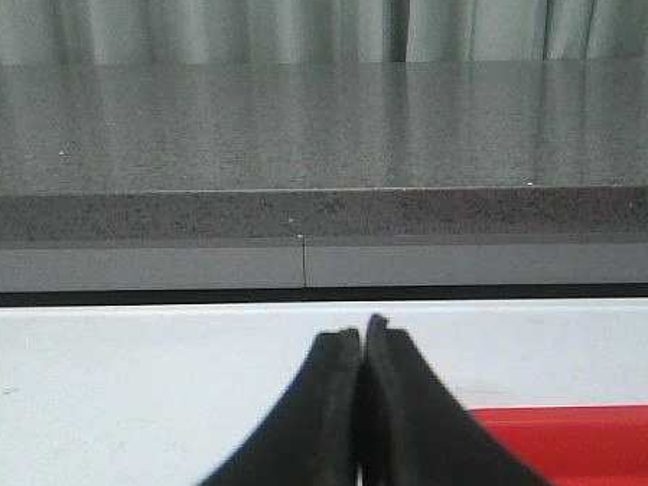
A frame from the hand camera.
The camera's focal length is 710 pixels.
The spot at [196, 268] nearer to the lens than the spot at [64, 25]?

yes

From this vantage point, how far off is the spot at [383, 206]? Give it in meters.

The camera is separated from the spot at [383, 206] by 0.538 metres.

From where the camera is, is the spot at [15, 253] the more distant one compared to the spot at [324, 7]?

no

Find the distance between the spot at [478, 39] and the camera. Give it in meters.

Looking through the camera, the spot at [478, 39] is about 1.098 metres away.

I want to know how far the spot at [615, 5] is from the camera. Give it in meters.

In camera coordinates, the spot at [615, 5] has a depth of 1.058 metres.

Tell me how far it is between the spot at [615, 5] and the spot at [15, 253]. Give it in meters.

Between the spot at [615, 5] and the spot at [15, 253], the distance is 0.919 metres.

